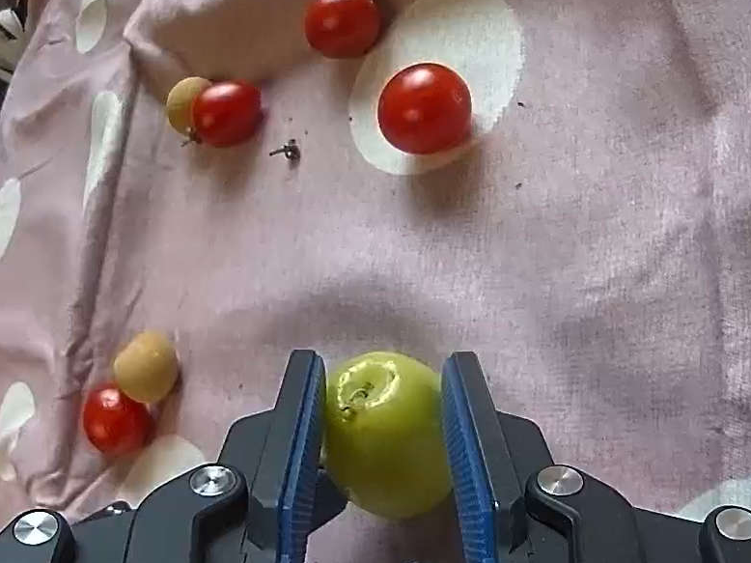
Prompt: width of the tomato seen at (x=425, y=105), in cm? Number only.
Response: 2.8

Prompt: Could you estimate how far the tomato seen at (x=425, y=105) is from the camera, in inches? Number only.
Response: 6.6

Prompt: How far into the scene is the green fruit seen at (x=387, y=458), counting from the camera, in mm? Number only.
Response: 119

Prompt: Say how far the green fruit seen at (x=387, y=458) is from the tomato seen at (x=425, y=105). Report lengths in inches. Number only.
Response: 3.8

